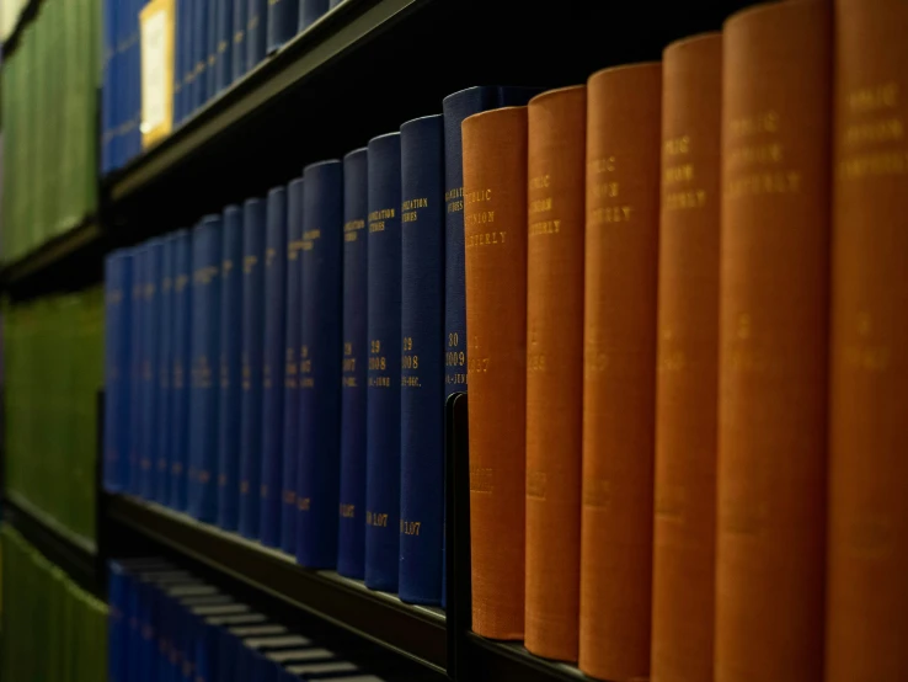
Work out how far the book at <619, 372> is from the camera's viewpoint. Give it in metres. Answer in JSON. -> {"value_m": 0.587}
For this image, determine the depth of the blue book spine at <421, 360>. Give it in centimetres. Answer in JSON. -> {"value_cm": 73.2}
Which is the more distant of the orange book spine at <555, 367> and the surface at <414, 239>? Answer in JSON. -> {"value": "surface at <414, 239>"}
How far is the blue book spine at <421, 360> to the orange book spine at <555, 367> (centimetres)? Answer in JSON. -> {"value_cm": 12.7}
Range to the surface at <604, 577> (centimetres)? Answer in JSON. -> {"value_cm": 59.0}
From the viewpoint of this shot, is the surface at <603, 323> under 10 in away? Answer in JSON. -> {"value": false}
